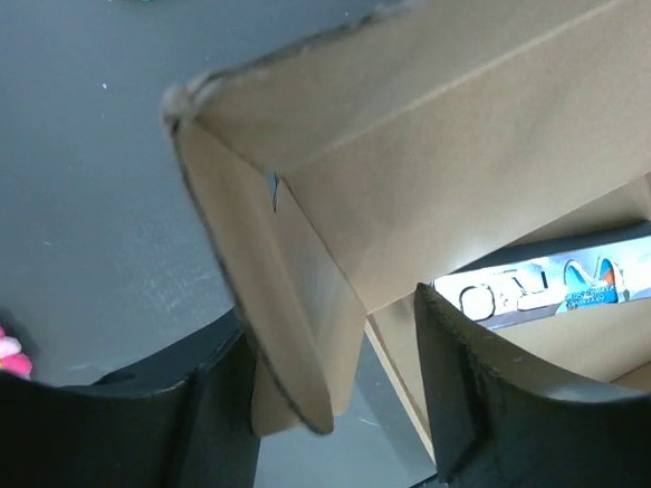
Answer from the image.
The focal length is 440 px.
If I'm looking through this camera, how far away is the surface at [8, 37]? 0.272 m
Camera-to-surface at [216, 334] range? 0.102 m
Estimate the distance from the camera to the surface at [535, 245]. 0.304 m
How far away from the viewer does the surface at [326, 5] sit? 0.282 m
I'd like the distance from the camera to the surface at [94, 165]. 0.291 m
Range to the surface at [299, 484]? 0.351 m
